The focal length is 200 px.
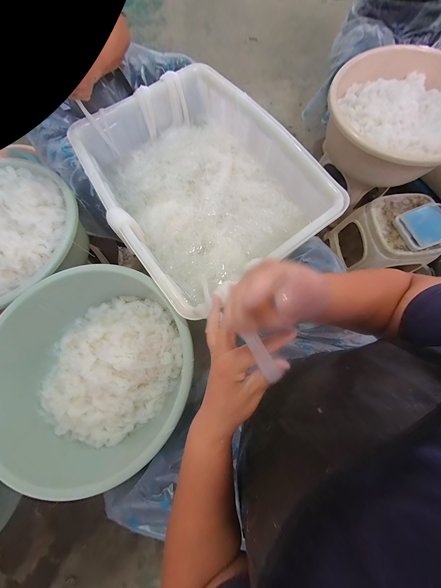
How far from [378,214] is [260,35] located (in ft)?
5.363

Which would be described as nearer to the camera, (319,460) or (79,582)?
(319,460)

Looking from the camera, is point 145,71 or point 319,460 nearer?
point 319,460

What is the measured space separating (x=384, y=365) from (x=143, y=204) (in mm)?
696

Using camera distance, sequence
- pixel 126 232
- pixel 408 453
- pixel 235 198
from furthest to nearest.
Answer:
pixel 235 198 > pixel 126 232 > pixel 408 453

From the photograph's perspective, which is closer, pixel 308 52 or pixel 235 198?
pixel 235 198

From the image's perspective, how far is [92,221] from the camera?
25.82 inches

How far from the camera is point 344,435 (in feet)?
0.567

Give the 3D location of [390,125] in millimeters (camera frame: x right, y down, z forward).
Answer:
(496, -493, 585)

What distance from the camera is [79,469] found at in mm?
438

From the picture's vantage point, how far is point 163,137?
709mm

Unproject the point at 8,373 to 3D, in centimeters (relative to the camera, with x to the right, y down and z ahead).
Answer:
(-54.8, 20.6, 51.7)

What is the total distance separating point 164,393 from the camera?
0.537 m

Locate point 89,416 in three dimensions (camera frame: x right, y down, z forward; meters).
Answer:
(-0.315, 0.296, 0.482)

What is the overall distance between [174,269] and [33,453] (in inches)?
20.56

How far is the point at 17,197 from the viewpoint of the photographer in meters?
0.536

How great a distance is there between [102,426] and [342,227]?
1.059 meters

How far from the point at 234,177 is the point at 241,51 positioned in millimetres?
1178

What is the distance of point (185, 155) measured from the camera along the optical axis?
2.223 feet

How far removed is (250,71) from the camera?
118.9 cm

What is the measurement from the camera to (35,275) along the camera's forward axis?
1.684ft

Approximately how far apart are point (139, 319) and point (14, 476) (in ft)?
1.223

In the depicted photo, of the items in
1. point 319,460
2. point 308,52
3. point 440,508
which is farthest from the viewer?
point 308,52
